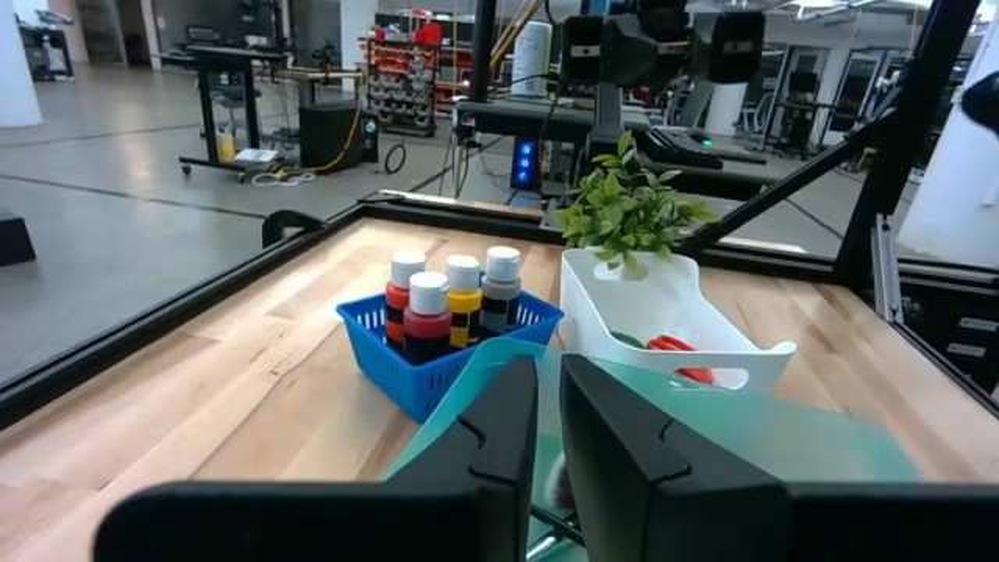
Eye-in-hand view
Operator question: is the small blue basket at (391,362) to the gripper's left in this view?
Yes.
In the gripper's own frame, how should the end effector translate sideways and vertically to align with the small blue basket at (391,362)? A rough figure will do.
Left: 9 cm / down: 12 cm.
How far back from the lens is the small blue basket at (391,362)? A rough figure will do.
Approx. 35 cm.
